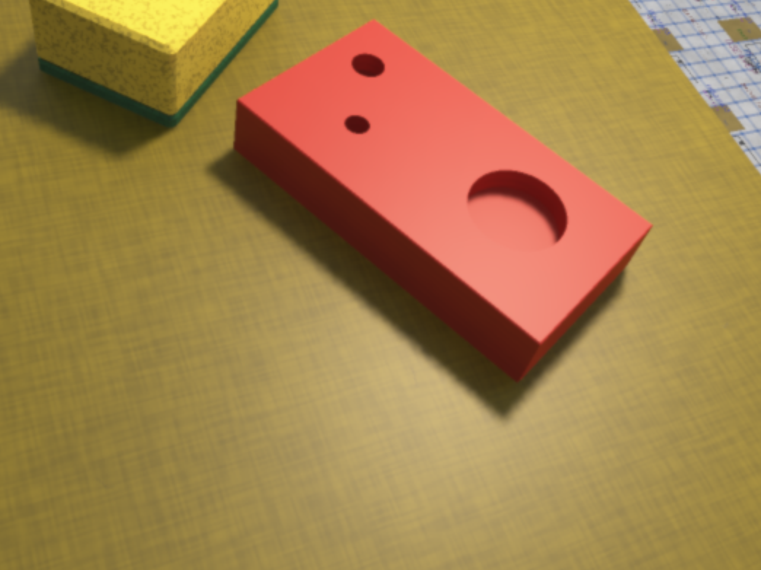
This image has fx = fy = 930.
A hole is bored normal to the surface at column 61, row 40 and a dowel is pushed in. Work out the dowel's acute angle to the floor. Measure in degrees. about 0°
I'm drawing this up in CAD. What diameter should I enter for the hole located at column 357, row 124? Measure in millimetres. about 9 millimetres
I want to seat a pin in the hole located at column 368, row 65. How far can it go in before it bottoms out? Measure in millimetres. about 9 millimetres
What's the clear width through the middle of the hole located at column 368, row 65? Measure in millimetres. about 13 millimetres
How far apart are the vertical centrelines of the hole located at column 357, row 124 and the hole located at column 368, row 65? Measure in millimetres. about 32 millimetres
